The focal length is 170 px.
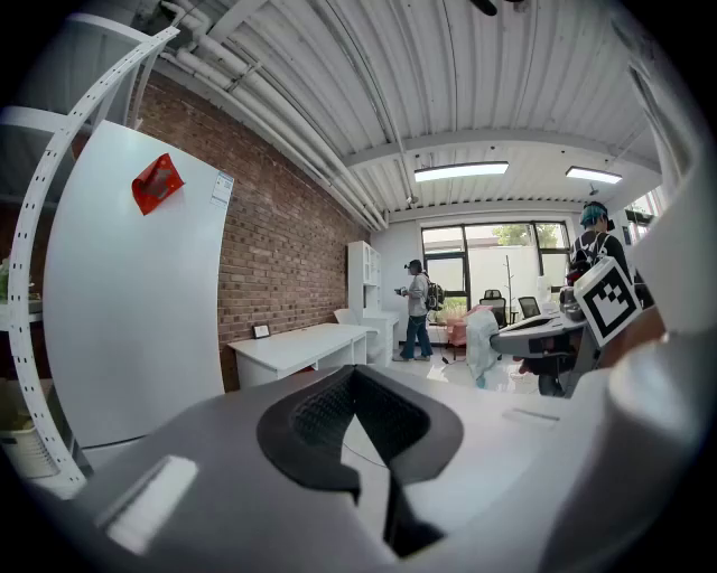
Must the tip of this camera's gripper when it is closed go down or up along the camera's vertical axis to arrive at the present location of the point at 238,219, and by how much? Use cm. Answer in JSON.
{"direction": "up", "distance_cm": 56.3}

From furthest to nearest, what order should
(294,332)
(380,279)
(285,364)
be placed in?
1. (380,279)
2. (294,332)
3. (285,364)

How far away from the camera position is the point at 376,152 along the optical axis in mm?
1792

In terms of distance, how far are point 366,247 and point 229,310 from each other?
7.024 feet

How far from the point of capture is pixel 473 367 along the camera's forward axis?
0.604ft

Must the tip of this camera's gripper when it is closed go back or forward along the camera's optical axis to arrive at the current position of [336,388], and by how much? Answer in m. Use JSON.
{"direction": "back", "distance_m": 0.023}

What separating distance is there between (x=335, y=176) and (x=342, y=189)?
0.33 m

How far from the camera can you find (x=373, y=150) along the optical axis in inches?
71.28

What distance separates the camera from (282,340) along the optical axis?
1228 millimetres

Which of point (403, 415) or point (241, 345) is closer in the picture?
point (403, 415)

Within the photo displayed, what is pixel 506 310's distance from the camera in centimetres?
278.4

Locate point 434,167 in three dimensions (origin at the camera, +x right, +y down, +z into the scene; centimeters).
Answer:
(95.2, -146.6, 171.5)

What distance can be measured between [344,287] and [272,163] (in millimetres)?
1889

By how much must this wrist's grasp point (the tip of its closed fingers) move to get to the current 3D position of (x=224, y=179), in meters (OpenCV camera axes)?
(-0.486, -0.448, 0.358)

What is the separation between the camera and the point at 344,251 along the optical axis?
2670 millimetres

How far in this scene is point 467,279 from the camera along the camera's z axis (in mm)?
3361

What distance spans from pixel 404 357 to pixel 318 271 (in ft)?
6.47

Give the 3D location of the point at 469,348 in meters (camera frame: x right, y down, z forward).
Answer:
(0.145, 0.078, 0.186)

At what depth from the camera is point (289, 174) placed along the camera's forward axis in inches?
61.41

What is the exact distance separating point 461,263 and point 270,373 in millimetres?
4057

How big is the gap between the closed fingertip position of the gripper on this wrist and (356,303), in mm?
2463

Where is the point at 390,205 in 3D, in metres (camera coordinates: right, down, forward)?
(0.732, -1.745, 3.369)

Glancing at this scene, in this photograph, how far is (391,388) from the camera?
0.252 ft

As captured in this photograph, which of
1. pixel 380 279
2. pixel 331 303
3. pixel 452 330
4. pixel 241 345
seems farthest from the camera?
pixel 380 279

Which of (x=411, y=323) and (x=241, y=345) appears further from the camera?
(x=411, y=323)

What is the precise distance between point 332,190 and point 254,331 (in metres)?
2.08

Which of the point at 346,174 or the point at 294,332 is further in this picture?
the point at 346,174
